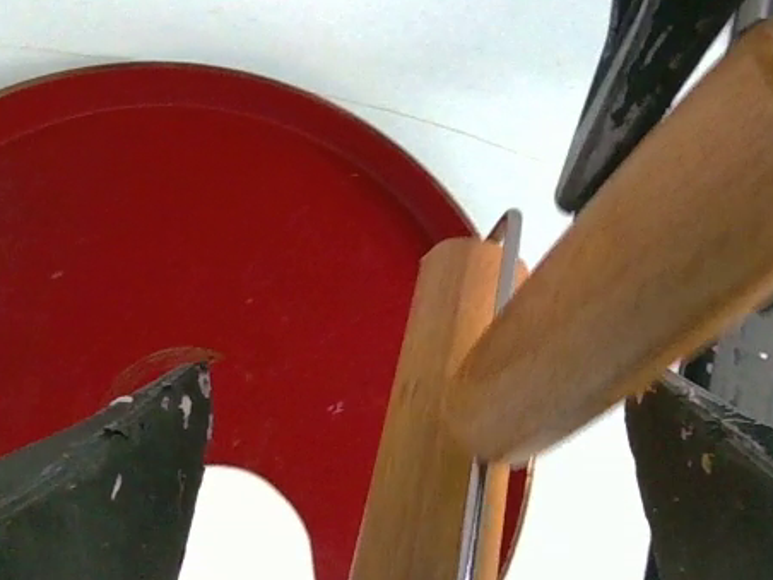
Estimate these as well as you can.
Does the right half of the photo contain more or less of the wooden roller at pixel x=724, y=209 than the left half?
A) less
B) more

B)

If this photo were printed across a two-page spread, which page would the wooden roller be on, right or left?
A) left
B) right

B)

